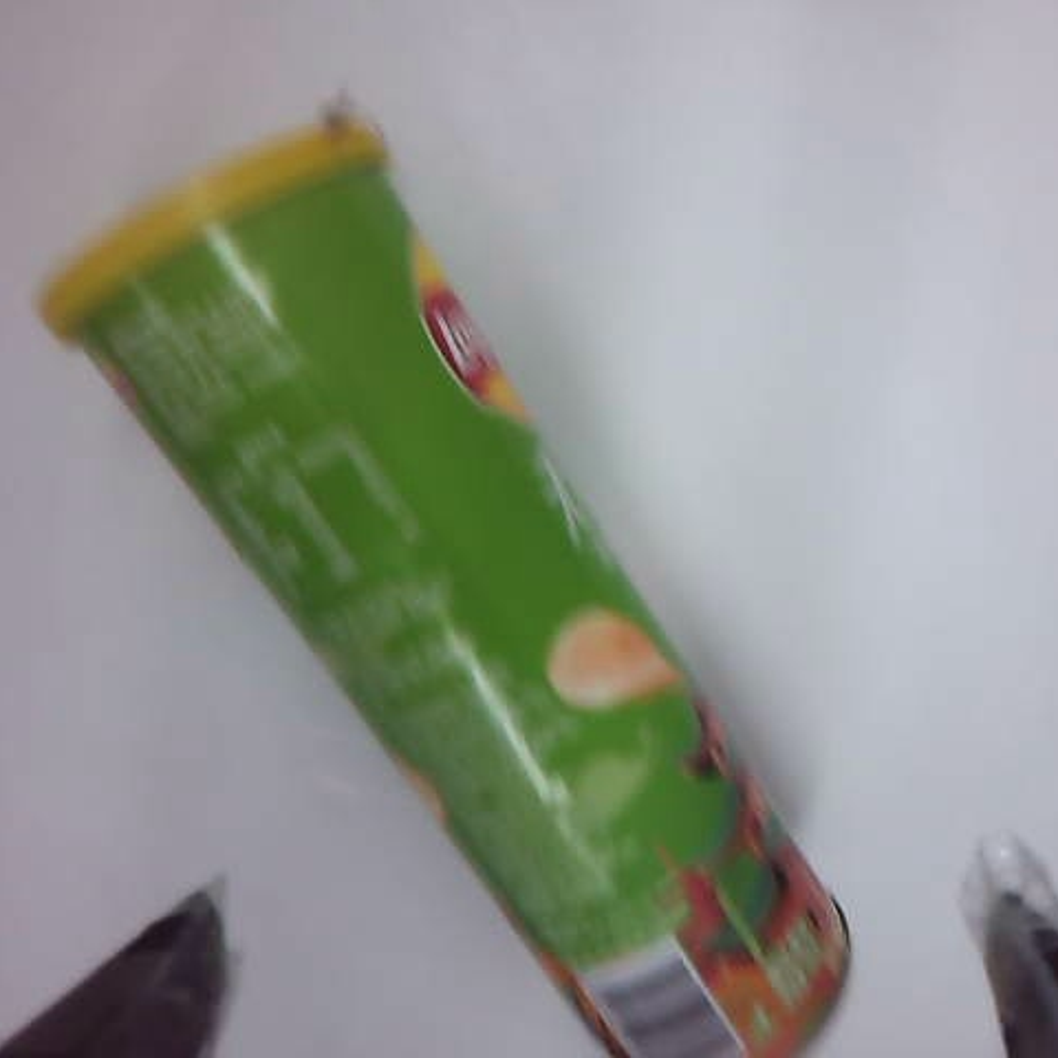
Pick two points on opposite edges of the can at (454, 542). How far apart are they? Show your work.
Physical size: about 20.6 cm
Edge pixels: (181, 187), (822, 1018)
Size in the image = sqrt((822 - 181)^2 + (1018 - 187)^2) = 1049 px
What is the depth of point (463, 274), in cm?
24.4
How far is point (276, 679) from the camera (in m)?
0.25
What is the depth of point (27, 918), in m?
0.25
